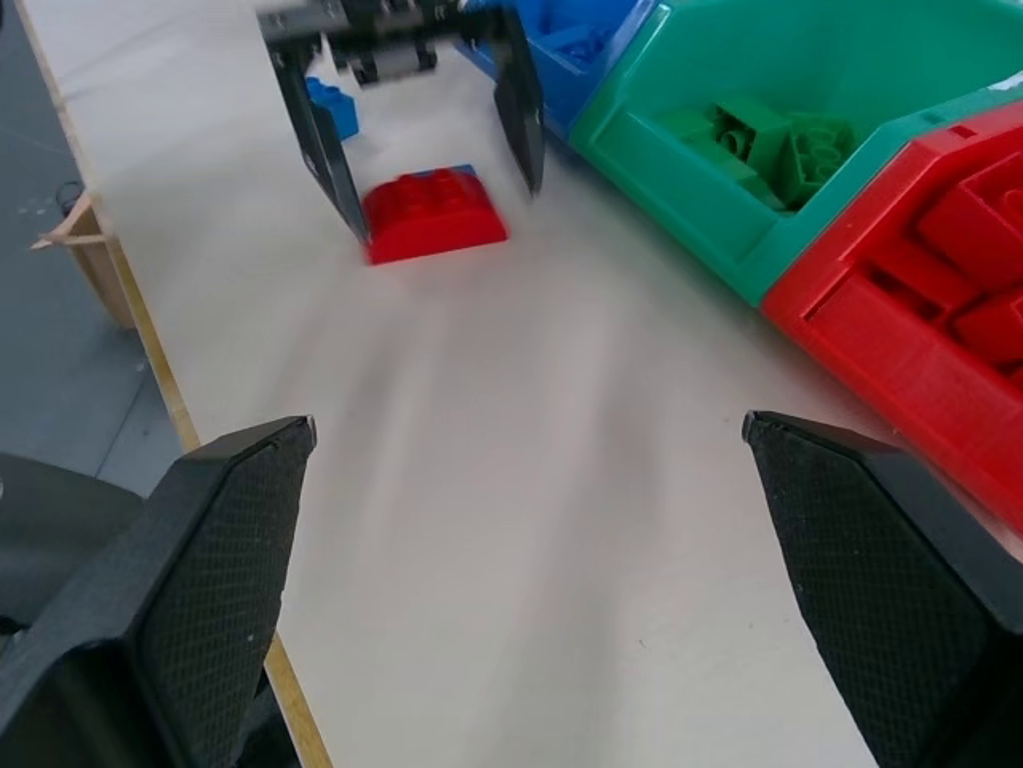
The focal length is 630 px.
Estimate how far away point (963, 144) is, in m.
0.19
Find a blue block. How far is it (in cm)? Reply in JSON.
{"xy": [581, 39], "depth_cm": 33.7}
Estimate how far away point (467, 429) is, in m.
0.22
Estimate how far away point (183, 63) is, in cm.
37.7
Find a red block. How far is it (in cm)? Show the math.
Location: (435, 212)
Opposite edges: (367, 224), (490, 202)
Size in the image = √((490 − 367)² + (224 − 202)²) = 125 px
Actual size ≈ 5.3 cm
Depth = focal length × actual size ÷ size in the image = 630 × 5.3 ÷ 125 = 26.7 cm
